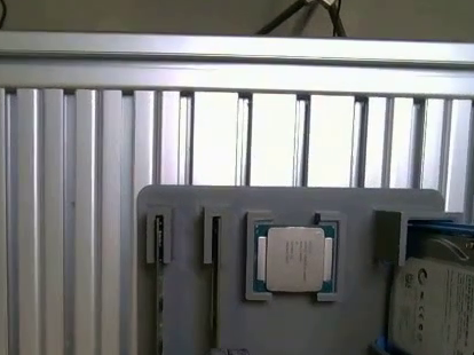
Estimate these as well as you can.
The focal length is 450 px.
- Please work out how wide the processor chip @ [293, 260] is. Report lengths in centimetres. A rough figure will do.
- 4 cm
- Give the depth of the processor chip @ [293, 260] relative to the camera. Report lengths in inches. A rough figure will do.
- 12 in
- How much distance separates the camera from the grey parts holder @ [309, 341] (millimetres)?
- 312 mm
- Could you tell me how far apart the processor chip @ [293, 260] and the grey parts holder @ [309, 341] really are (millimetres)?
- 62 mm
